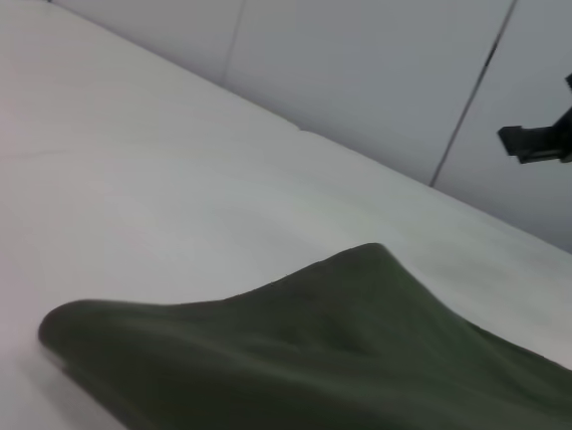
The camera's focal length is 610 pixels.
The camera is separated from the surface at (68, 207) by 44.3 centimeters.
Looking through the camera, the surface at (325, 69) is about 93.5 centimeters away.
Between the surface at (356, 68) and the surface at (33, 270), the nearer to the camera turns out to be the surface at (33, 270).
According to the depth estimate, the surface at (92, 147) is 56.7 centimeters from the camera.
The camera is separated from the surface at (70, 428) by 26.2 centimeters.
